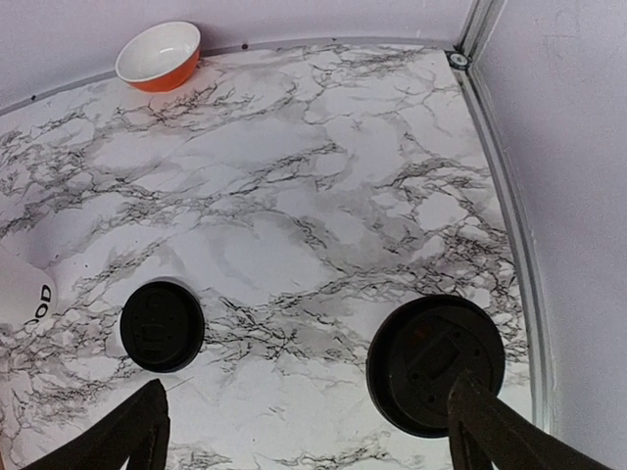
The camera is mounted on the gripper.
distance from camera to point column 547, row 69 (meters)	0.29
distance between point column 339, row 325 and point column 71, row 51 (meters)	0.55
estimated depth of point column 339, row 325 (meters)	0.30
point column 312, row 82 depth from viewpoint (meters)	0.39
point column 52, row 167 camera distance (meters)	0.37
